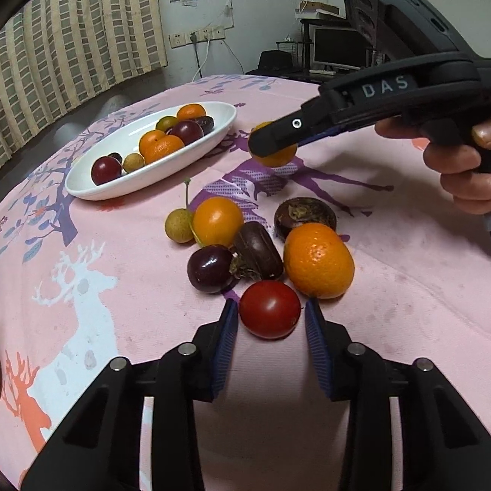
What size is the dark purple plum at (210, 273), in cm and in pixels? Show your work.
Actual size: about 2.8 cm
Endpoints: (208, 245), (213, 294)
Size in the image = sqrt((213 - 208)^2 + (294 - 245)^2) = 49 px
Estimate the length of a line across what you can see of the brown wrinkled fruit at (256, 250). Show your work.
Actual size: about 2.5 cm
Endpoints: (232, 250), (277, 250)
Size in the image = 277 - 232 = 45 px
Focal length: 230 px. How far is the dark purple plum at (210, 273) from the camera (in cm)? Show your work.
Depth = focal length * actual size / size in the image = 230 * 2.8 / 49 = 13.1 cm
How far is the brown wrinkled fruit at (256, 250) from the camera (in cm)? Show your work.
Depth = focal length * actual size / size in the image = 230 * 2.5 / 45 = 12.8 cm
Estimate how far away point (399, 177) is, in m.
0.202
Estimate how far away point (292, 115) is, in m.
0.113
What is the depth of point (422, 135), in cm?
11.5
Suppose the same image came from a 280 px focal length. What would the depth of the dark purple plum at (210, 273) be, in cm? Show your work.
Depth = focal length * actual size / size in the image = 280 * 2.8 / 49 = 16.0 cm
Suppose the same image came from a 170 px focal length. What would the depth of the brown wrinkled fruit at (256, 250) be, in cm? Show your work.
Depth = focal length * actual size / size in the image = 170 * 2.5 / 45 = 9.4 cm
